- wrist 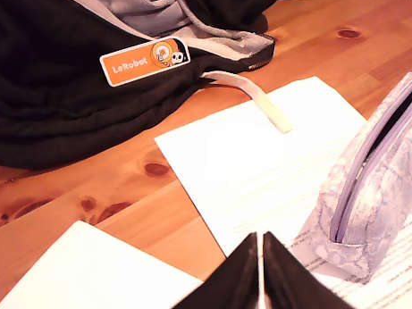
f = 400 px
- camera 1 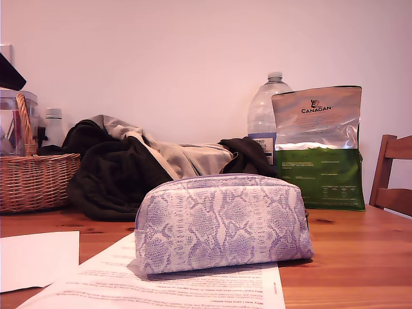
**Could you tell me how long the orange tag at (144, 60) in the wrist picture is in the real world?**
10.1 cm

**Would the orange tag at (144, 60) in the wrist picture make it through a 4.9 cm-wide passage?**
yes

